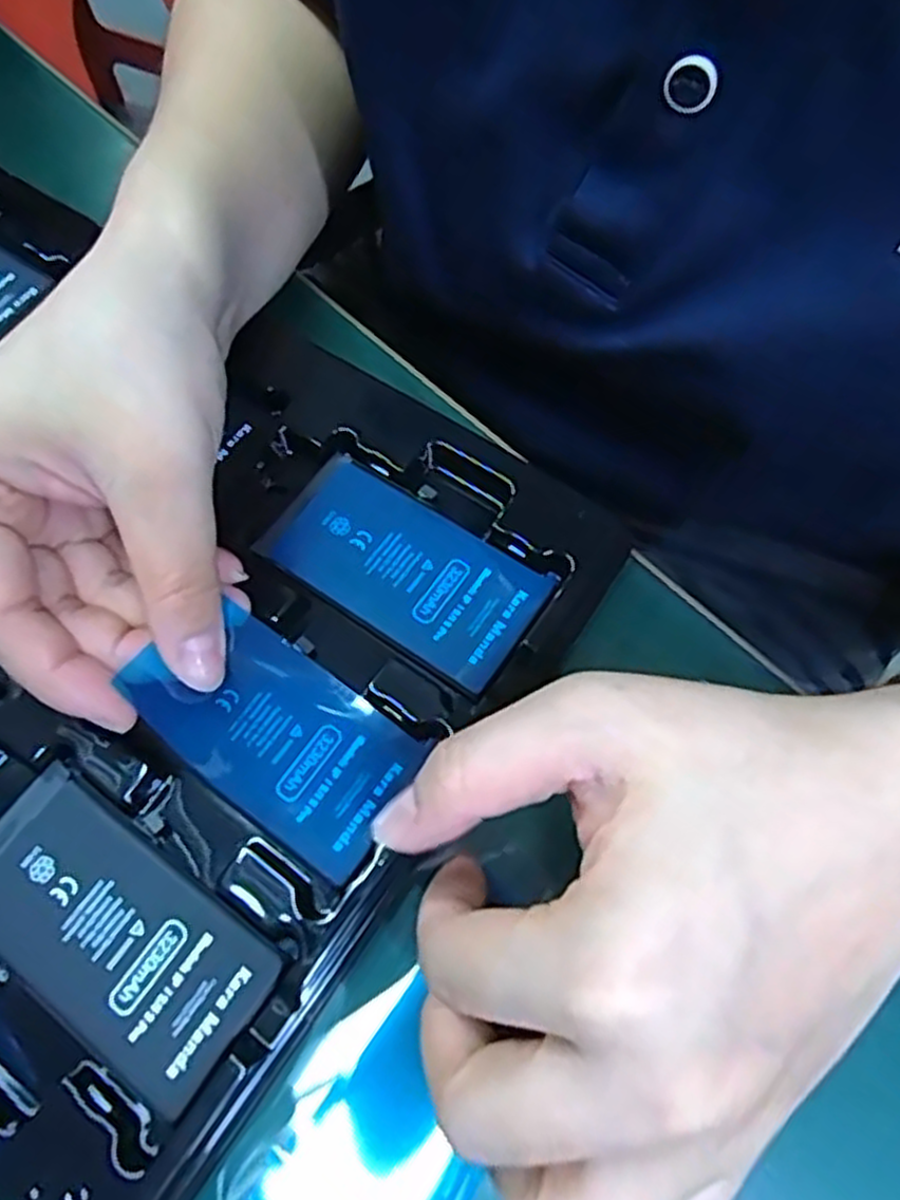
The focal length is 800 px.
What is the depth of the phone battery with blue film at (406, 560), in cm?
24.6
